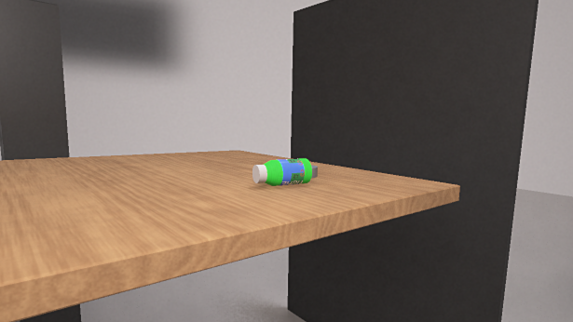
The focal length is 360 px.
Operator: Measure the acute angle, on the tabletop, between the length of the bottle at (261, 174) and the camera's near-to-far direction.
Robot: roughly 61°
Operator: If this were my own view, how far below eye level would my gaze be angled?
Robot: roughly 7°
